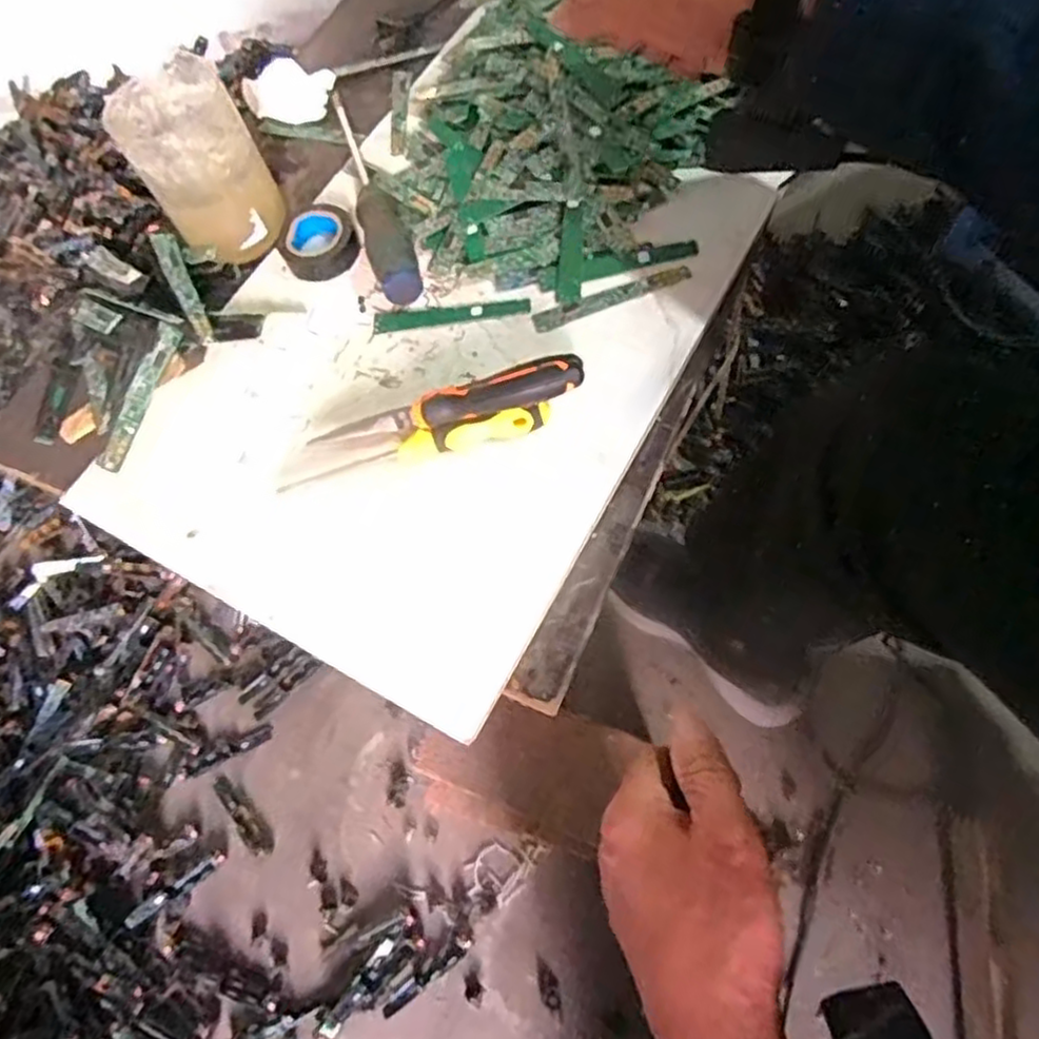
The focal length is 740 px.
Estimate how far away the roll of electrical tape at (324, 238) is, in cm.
50.1
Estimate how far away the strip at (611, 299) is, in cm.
46.2
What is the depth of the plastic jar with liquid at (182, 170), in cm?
48.7
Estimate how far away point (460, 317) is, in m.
0.468
